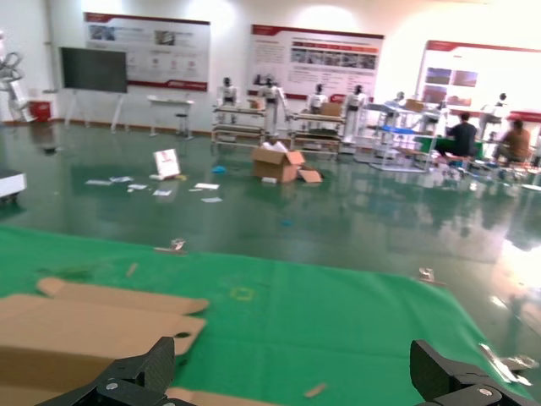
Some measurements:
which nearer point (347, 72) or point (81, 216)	point (81, 216)
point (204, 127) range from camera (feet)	24.2
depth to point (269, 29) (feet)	22.4
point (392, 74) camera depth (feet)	22.5
